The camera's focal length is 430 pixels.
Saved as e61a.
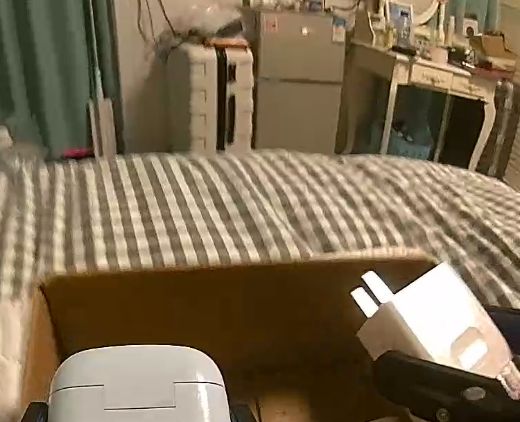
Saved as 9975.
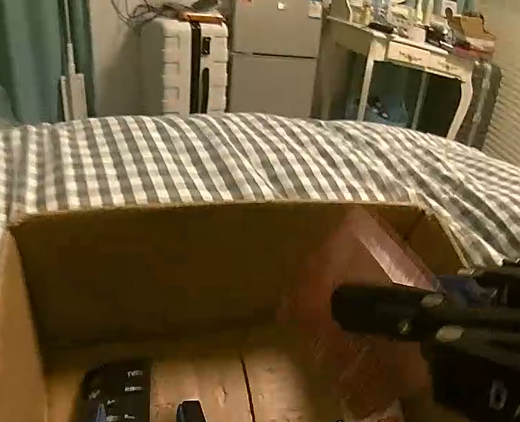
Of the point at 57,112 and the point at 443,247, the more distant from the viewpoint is the point at 57,112.
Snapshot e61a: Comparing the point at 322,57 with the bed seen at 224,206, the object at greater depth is the point at 322,57.
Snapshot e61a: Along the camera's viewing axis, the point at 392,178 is 51.5 centimeters out.
